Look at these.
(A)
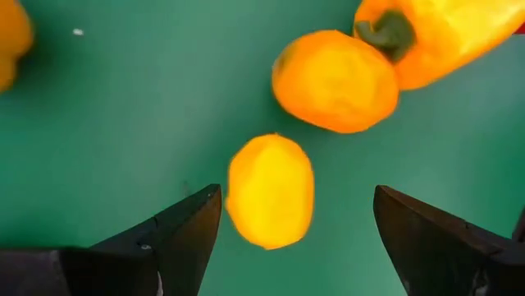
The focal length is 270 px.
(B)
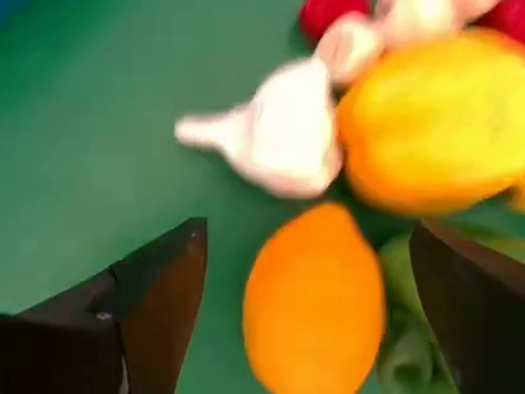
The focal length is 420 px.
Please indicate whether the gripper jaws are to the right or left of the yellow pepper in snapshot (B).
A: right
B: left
B
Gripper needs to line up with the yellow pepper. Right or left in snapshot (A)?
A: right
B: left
A
